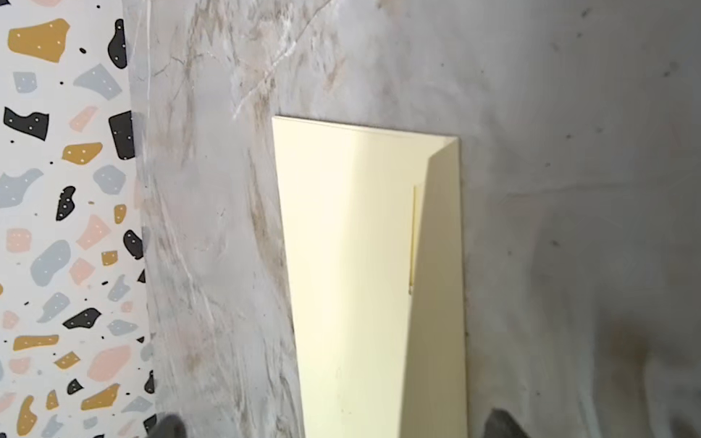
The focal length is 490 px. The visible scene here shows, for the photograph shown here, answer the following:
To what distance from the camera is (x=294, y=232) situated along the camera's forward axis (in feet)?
0.724

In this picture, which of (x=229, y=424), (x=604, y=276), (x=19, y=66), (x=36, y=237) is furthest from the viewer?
(x=36, y=237)

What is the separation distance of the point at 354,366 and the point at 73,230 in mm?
502

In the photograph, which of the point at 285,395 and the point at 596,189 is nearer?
the point at 596,189

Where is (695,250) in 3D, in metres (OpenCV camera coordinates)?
(0.059, 0.005, 0.087)

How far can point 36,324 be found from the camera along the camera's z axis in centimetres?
61.5

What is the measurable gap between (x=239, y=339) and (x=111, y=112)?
1.085 feet

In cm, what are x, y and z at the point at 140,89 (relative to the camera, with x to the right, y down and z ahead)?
(-19.9, -11.5, 44.2)

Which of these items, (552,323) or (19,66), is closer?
(552,323)

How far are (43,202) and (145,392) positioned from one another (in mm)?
362

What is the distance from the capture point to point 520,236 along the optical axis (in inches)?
4.62

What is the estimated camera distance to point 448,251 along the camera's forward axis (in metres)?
0.137

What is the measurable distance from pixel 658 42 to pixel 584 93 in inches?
0.61

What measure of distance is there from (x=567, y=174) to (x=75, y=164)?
0.560 metres

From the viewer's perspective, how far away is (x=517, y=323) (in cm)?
12.5

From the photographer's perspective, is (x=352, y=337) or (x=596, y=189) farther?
(x=352, y=337)

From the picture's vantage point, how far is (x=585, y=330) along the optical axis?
110 millimetres

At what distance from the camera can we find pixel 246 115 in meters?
0.240

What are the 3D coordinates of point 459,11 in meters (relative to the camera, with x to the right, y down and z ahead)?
(0.026, -0.048, 0.116)

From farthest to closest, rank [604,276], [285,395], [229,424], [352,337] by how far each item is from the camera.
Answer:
[229,424]
[285,395]
[352,337]
[604,276]

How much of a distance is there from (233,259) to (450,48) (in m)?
0.222

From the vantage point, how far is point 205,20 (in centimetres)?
26.2

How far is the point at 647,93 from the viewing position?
86 millimetres
